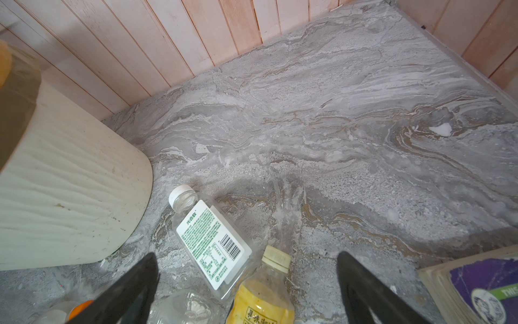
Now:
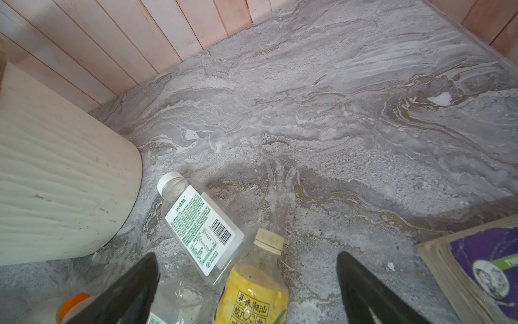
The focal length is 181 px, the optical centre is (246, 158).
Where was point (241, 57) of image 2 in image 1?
[251, 76]
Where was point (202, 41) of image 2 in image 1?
[214, 58]
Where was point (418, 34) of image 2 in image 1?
[420, 66]
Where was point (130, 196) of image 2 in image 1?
[140, 206]
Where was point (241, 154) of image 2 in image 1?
[250, 170]
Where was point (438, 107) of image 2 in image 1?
[439, 137]
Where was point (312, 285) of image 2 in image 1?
[317, 304]
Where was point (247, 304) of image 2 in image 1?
[256, 320]
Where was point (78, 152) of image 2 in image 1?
[97, 164]
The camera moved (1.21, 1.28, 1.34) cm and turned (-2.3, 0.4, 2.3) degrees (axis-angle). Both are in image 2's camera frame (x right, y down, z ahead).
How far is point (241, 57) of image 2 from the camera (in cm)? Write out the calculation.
Same point in image 1: (251, 76)
Lens distortion: small, but non-square pixels can throw off triangulation
Depth by eye ≈ 37.4 cm
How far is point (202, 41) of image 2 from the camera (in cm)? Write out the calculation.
Same point in image 1: (214, 58)
Lens distortion: small, but non-square pixels can throw off triangulation
Depth by eye ≈ 45.6 cm
